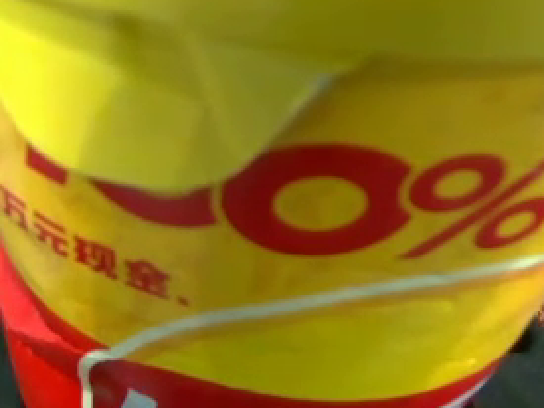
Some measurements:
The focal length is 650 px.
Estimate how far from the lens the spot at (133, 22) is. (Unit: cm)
Estimated at 3.8 centimetres.
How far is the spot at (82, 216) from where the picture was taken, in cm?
I'd estimate 4.9 centimetres.
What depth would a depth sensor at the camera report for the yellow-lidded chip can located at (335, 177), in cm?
It's 4.5 centimetres away.
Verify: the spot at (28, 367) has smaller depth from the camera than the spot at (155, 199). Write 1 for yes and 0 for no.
0
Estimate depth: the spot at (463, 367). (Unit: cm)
Around 6.6 centimetres.
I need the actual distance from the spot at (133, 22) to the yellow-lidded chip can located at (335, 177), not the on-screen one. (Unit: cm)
I'd say 1.7 centimetres.
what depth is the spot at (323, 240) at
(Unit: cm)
I'd estimate 4.9 centimetres.
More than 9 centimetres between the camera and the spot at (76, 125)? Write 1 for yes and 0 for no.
0
